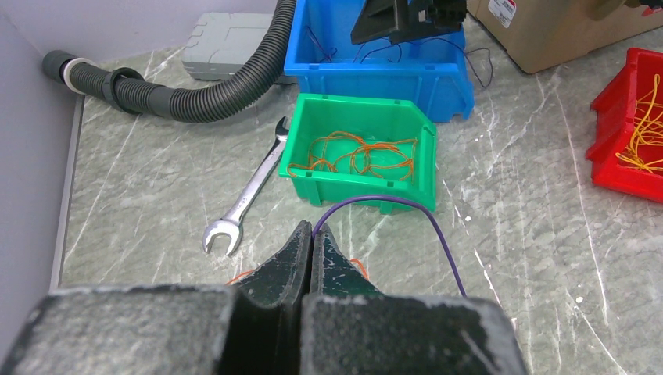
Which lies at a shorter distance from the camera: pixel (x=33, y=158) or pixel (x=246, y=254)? pixel (x=246, y=254)
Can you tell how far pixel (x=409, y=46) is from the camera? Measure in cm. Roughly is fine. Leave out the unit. 52
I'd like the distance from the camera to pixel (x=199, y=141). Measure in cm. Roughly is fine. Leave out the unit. 50
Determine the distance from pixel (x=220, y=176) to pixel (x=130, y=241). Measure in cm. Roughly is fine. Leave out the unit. 14
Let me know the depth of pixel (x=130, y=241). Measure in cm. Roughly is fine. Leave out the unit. 44
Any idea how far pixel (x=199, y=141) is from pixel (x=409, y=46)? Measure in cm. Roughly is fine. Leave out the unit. 35
